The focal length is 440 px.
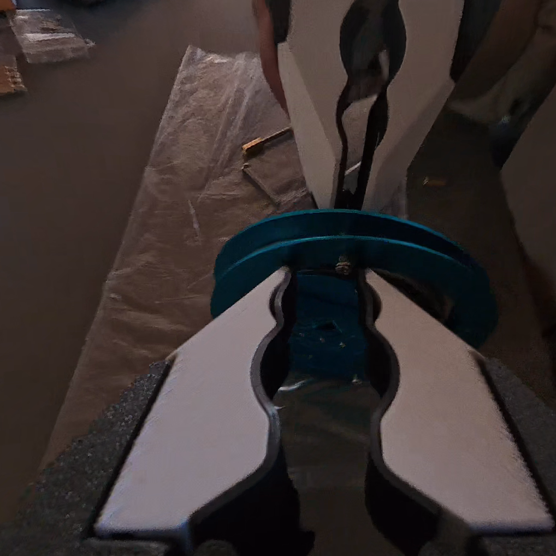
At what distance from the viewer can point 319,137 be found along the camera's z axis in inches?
6.08

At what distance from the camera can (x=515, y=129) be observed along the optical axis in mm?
323

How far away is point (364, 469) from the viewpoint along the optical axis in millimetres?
214

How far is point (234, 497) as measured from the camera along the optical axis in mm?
65

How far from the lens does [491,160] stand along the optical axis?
32.0 cm

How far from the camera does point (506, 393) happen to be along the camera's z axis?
0.257ft

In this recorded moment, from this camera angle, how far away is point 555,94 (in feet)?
0.879

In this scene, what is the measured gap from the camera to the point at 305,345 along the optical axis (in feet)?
0.639

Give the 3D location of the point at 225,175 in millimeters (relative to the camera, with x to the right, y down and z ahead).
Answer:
(-31, -66, 307)

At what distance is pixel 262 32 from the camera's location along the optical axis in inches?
8.25

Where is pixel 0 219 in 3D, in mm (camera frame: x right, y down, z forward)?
(-159, -31, 288)
